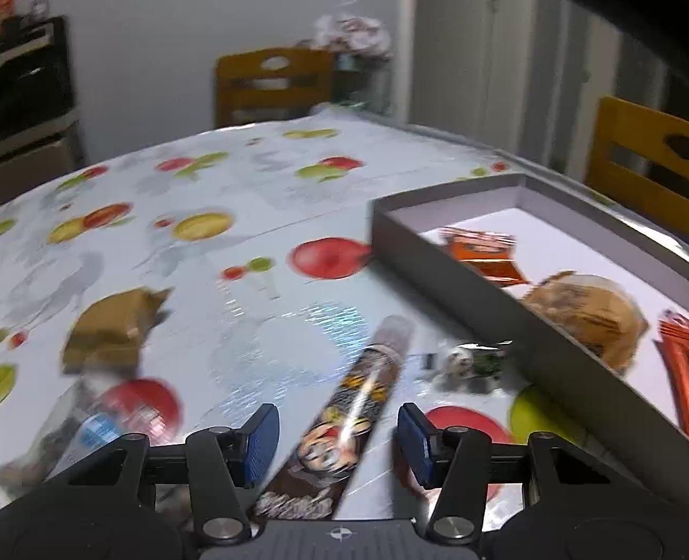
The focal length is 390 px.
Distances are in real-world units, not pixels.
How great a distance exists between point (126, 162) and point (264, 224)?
1.186ft

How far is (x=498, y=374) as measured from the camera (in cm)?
19.1

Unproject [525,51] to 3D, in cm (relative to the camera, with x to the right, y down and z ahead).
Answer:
(104.9, -137.2, 184.3)

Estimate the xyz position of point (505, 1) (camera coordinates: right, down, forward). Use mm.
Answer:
(955, -1705, 1775)

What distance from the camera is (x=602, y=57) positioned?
232.9cm

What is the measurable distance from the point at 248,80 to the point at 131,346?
1.373 m

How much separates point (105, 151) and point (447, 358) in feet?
4.676

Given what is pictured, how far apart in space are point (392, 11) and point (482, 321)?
1.697m

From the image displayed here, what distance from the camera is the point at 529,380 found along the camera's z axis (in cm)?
18.6

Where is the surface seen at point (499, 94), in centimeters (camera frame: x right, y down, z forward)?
(95.3, -117.3, 211.9)

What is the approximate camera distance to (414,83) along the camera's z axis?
8.496 feet

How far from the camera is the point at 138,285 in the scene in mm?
258

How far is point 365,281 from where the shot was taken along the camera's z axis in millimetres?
261

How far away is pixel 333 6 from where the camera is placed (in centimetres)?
128.1

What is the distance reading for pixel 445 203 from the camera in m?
0.312

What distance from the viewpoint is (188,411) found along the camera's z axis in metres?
0.171

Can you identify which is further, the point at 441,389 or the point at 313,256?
the point at 313,256

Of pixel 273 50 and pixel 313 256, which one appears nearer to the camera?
pixel 313 256

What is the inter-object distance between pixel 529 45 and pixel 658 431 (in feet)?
7.995

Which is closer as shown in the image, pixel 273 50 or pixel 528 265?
pixel 528 265

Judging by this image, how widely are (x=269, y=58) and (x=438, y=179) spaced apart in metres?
1.086

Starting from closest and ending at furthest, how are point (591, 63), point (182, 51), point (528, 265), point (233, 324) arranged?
point (233, 324) → point (528, 265) → point (182, 51) → point (591, 63)

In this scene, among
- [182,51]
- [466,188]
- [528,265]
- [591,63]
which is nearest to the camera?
[528,265]
